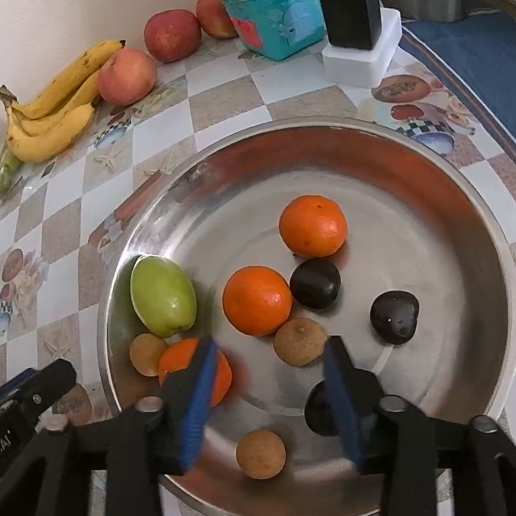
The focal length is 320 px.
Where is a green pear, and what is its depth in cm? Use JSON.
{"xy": [162, 296], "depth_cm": 16.8}
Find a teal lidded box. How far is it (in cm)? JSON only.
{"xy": [272, 12], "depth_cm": 21.8}
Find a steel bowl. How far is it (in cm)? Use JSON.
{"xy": [466, 238], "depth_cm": 14.4}
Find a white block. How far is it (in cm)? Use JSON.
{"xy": [360, 66], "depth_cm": 21.1}
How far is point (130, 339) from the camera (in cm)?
18.3
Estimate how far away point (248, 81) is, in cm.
26.9
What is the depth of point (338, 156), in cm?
19.0
